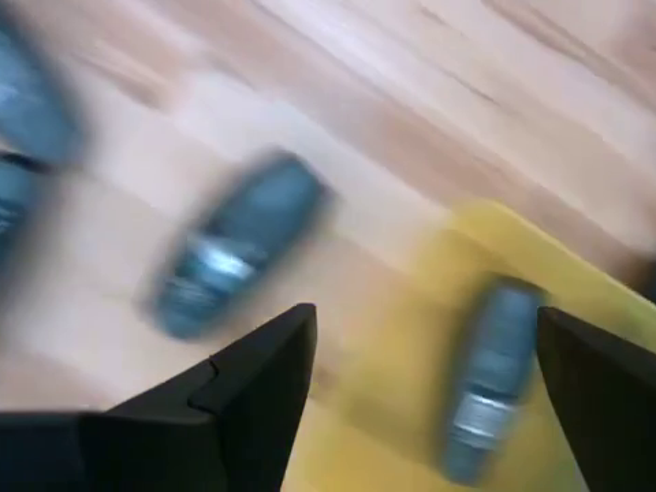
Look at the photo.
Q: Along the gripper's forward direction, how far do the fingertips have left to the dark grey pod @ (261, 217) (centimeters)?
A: Something like 10.5 cm.
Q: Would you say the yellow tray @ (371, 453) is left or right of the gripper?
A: The yellow tray @ (371, 453)? left.
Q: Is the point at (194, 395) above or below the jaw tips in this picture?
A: The point at (194, 395) appears below the jaw tips in the picture.
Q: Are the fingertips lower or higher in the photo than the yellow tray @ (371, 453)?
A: In the photo, the fingertips appear higher than the yellow tray @ (371, 453).
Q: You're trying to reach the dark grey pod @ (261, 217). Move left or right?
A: From what I can see, left.
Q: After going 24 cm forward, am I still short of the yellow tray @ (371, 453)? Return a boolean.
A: false
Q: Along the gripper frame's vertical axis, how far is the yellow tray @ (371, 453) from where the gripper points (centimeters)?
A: Go 13.9 cm down.
